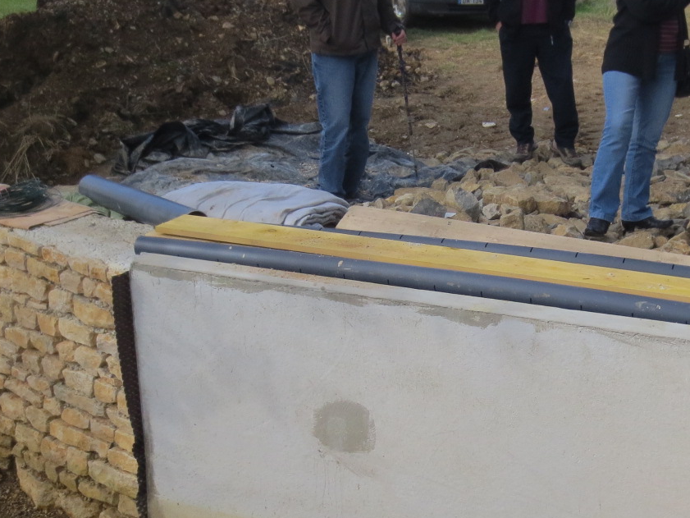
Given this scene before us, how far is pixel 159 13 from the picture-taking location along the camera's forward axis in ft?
39.0

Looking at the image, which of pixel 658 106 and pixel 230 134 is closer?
pixel 658 106

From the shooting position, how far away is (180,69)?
35.5ft

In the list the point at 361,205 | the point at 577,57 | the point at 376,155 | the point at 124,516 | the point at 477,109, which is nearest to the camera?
the point at 124,516

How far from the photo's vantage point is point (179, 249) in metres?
4.17

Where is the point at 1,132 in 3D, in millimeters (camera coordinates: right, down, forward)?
(-2772, -1034, 8804)

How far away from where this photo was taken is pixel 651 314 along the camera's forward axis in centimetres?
330

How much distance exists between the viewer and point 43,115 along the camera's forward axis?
29.3 feet

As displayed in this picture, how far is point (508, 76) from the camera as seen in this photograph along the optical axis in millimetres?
7773

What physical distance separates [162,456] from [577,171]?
3935 mm

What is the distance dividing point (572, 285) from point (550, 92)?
4393 mm

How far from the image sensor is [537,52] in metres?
7.55

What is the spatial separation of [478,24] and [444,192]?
8.69m

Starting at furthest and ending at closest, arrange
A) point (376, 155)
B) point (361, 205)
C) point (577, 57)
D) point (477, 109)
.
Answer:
point (577, 57) → point (477, 109) → point (376, 155) → point (361, 205)

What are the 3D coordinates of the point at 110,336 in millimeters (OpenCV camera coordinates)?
(-943, 312, 4360)

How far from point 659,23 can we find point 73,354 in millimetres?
3207

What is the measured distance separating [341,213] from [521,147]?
2.93 m

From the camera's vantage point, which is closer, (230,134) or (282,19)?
(230,134)

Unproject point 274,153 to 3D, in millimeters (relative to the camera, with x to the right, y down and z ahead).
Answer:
(-534, -824, 8154)

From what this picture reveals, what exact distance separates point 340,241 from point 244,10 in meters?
9.09

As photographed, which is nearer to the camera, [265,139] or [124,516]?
[124,516]

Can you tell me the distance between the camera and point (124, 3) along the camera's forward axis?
11772 millimetres

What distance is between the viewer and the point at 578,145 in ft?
27.0
